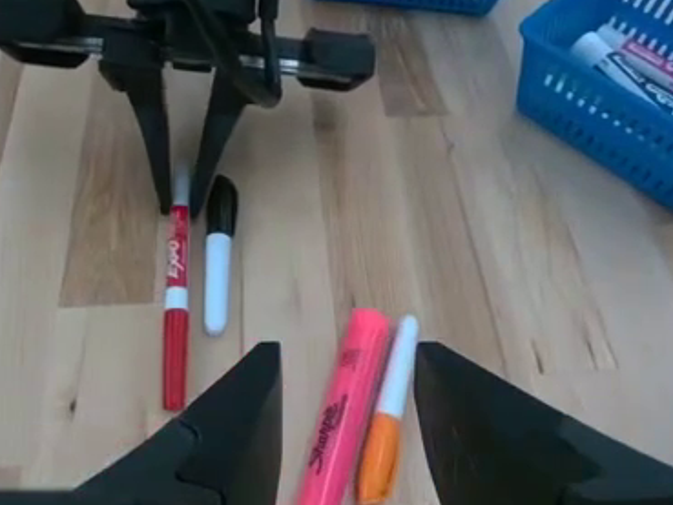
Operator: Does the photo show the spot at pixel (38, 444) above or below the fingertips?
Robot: Below
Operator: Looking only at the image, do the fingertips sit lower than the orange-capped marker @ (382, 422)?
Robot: No
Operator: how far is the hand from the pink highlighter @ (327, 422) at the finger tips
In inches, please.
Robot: 6 inches
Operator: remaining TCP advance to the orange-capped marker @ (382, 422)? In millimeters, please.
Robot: 115 millimeters
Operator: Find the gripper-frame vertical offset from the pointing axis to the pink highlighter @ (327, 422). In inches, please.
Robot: Down by 4 inches
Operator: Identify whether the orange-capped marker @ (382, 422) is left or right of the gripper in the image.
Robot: Right
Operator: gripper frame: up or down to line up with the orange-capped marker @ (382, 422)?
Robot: Down
